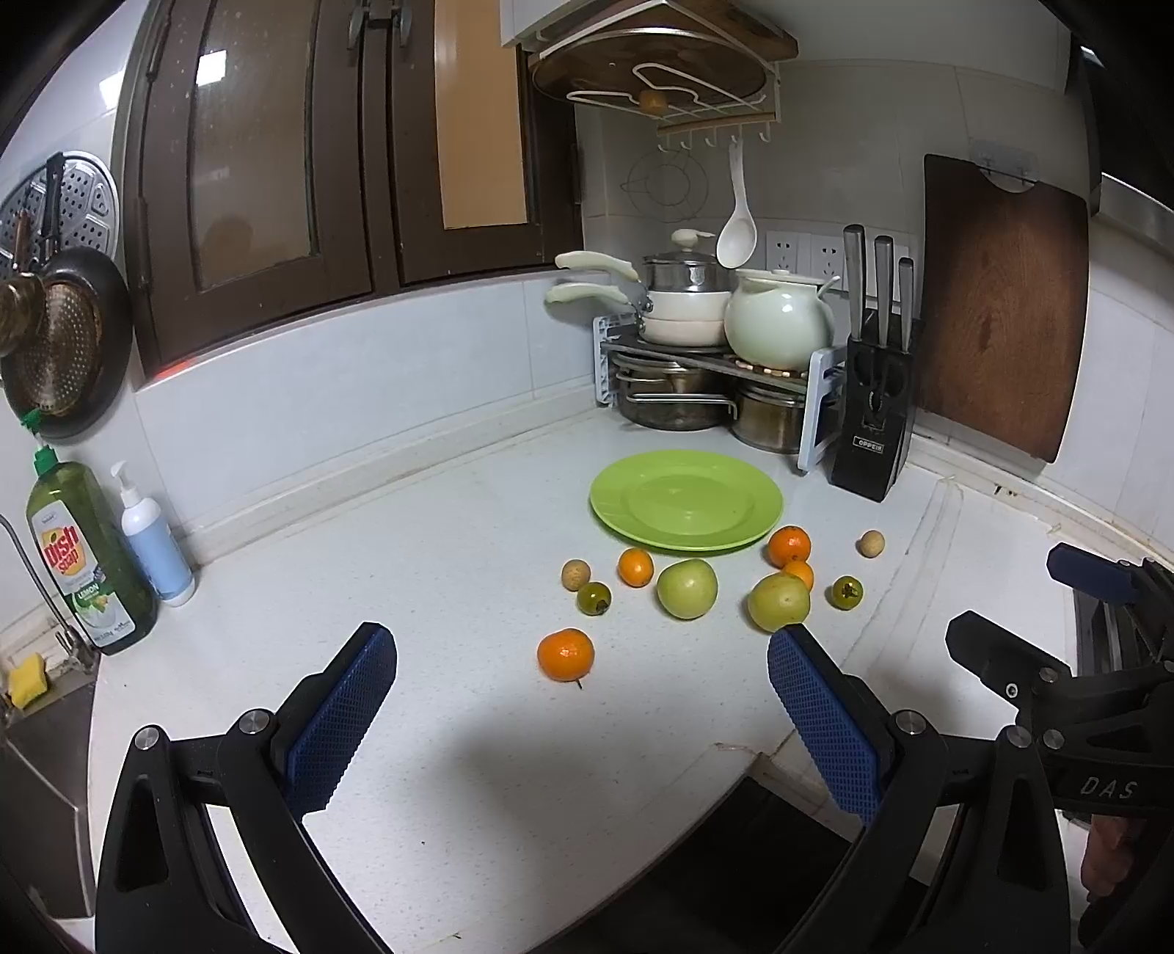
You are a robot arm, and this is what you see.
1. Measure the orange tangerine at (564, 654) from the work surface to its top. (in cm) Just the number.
3.4
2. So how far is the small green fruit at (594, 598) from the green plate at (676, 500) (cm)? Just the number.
19.9
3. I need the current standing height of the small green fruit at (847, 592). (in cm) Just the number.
2.5
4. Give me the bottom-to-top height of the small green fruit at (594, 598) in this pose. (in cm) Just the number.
2.3
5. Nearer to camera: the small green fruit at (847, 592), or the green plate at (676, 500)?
small green fruit
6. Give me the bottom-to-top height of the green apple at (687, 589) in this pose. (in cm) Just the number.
4.5
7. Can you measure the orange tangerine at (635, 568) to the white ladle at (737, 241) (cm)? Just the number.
51.6
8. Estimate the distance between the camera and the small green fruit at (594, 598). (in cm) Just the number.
36.1
